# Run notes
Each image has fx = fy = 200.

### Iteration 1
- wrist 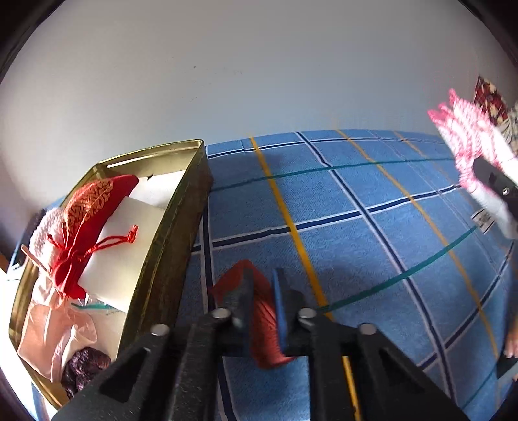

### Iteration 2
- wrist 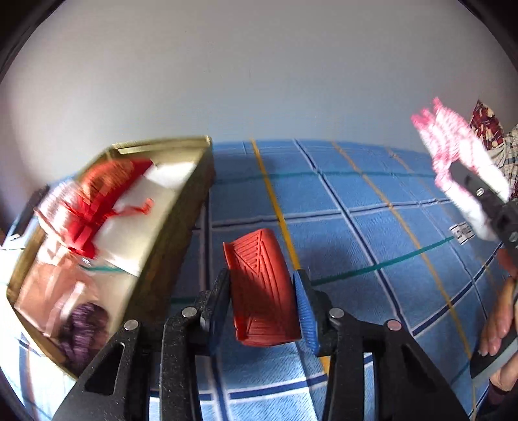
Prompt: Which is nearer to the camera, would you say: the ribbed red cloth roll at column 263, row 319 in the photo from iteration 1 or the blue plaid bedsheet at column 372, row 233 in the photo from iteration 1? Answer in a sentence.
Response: It looks like the ribbed red cloth roll is nearer.

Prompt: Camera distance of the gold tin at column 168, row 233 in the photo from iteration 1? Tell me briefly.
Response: Roughly 12.0cm.

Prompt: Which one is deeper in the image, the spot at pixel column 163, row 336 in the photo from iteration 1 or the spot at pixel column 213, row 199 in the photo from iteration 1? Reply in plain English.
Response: The spot at pixel column 213, row 199 in the photo from iteration 1, by depth.

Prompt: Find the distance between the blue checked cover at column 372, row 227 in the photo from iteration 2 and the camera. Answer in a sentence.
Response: It's about 20.2cm away.

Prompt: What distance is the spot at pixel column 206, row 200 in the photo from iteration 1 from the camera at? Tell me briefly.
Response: Looks like 19.5cm.

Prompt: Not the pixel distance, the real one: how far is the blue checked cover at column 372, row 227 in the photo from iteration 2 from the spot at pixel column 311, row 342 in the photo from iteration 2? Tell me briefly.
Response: roughly 17.6cm

